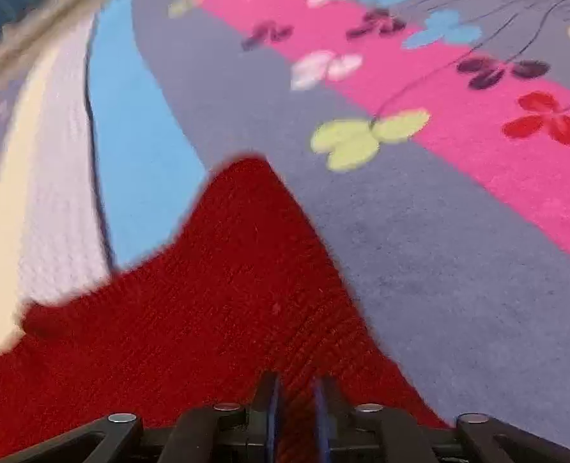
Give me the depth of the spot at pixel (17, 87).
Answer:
~1.011 m
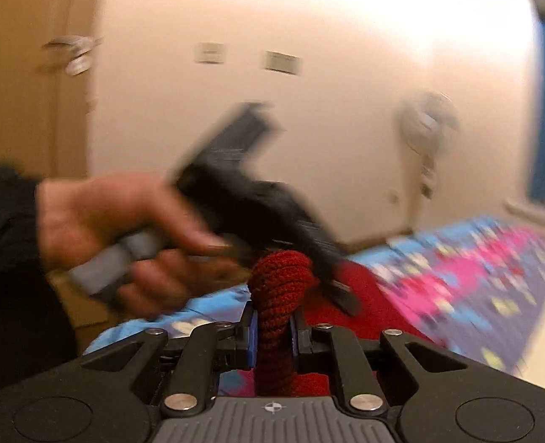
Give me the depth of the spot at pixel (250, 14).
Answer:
~1.192 m
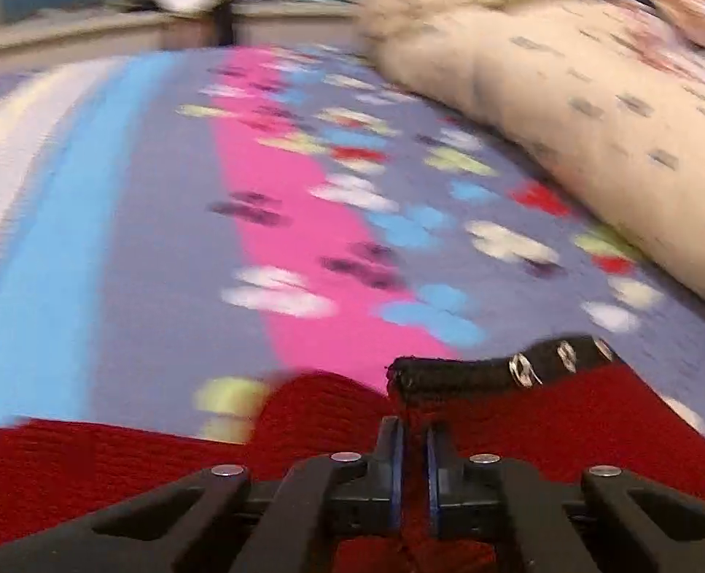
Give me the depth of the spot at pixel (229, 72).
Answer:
~0.961 m
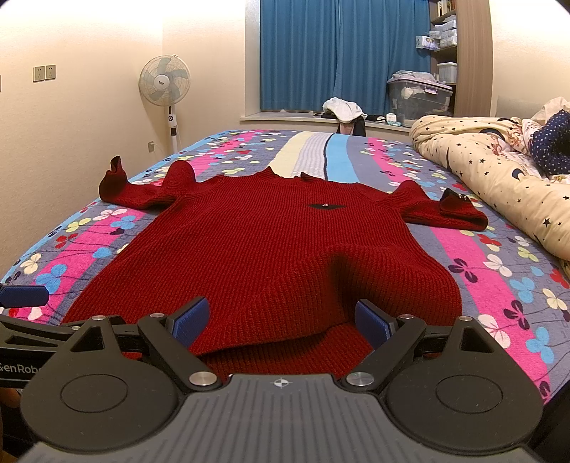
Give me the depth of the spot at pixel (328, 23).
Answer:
~2.061 m
